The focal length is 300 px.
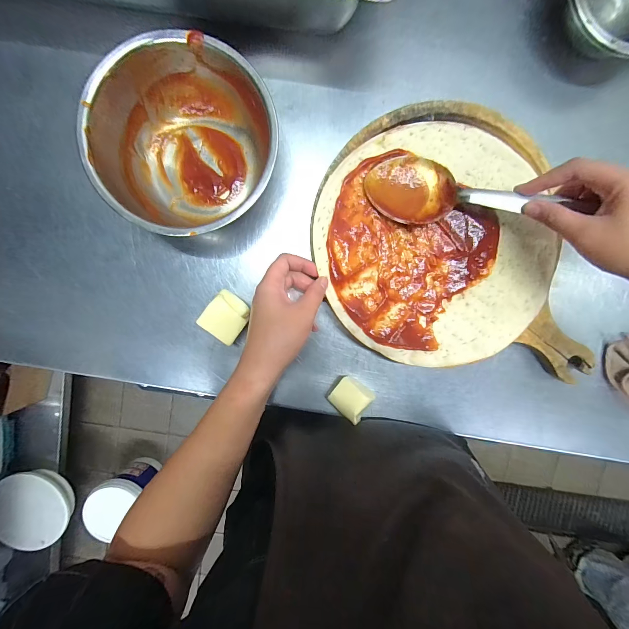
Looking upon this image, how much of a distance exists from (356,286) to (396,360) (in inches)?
3.77

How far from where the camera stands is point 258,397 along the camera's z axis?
273 mm

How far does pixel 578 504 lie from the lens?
1.279 m

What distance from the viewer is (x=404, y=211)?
319 millimetres

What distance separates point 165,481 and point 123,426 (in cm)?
115.5

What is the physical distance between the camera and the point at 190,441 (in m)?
0.279

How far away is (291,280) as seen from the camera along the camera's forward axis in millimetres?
323

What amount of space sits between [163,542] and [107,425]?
116.0 cm

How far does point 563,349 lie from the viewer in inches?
13.81

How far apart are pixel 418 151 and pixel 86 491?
57.07 inches

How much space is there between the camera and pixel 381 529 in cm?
17.9

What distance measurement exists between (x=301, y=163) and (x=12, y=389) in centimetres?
110.0

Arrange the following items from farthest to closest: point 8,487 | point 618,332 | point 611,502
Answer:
point 611,502
point 8,487
point 618,332

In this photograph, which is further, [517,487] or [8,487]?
[517,487]

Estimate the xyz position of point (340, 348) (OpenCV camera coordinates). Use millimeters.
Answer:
(32, 41, 368)

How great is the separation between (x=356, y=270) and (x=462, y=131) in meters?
0.182

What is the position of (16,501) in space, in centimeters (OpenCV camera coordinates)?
(-94.8, 59.6, 96.8)

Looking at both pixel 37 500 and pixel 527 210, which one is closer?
pixel 527 210

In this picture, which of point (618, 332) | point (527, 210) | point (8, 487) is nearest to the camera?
point (527, 210)

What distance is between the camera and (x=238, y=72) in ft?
0.921

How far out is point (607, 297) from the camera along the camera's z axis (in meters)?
0.359

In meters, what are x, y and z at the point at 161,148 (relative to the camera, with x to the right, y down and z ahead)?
(-0.170, -0.185, 0.339)

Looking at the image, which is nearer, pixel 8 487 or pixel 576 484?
pixel 8 487
